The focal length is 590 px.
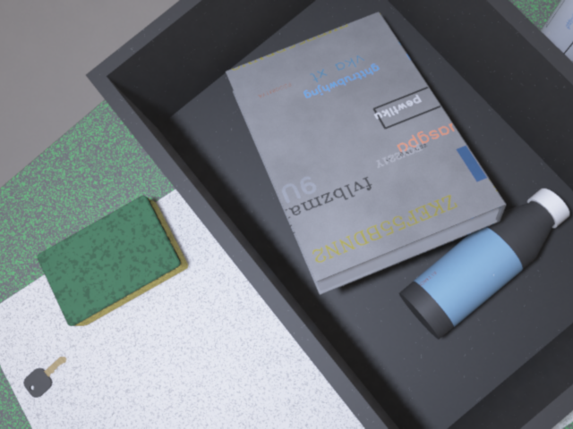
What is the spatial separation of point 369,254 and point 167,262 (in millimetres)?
175

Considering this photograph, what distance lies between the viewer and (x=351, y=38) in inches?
19.76

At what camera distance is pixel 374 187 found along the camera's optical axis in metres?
0.433

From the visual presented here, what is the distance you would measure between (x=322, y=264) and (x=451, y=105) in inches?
8.11

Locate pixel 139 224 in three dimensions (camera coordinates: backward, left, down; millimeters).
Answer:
(-497, 124, 9)

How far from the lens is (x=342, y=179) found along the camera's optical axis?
0.440 meters

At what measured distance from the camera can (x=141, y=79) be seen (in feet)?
1.513

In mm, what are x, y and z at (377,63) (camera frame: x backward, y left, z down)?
(-485, -75, -124)

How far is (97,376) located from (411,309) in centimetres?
27.4

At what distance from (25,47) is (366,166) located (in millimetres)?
1379

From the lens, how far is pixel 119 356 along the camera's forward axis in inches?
20.09

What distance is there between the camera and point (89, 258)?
0.496 meters

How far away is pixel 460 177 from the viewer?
0.426 meters

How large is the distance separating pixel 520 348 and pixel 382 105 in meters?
0.224

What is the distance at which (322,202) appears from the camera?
433 mm

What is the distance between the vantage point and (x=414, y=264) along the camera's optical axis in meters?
0.496

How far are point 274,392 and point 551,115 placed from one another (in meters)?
0.309

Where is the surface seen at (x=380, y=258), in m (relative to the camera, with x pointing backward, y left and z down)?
(-0.419, -0.067, 0.031)
